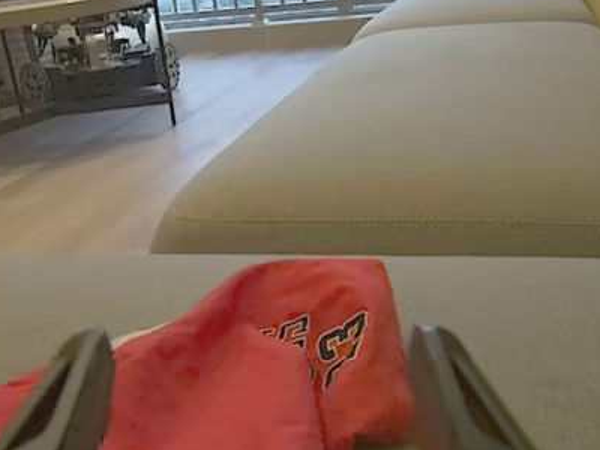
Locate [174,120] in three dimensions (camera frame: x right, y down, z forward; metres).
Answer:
(-0.452, -0.371, 2.680)

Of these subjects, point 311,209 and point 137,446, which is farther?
point 311,209

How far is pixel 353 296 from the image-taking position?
1.161ft

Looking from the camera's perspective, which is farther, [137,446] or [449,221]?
[449,221]

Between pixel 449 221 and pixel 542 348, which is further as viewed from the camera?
pixel 449 221

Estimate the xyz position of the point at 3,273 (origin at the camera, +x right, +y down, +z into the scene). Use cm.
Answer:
(-22.6, 3.7, 55.0)

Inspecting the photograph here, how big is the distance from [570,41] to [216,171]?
82.6 cm

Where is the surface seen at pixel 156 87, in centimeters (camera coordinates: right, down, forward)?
(-58.9, -55.8, 305.9)

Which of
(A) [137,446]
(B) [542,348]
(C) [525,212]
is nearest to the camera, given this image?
(A) [137,446]

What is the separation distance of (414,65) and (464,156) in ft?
1.73

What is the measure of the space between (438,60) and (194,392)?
1095 millimetres

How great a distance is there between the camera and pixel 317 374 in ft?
1.04

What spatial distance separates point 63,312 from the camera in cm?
46.1

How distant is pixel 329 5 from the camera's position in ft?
13.79

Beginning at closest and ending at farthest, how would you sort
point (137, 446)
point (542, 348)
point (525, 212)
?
point (137, 446), point (542, 348), point (525, 212)

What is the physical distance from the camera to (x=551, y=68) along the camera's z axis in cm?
115.0

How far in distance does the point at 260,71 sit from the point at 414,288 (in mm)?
3142

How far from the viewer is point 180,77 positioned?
3531 mm

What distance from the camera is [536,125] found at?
865mm

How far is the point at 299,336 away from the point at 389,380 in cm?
5.3

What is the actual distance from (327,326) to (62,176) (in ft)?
6.55

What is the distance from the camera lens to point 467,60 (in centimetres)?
127.2

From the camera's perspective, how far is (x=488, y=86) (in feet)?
3.49
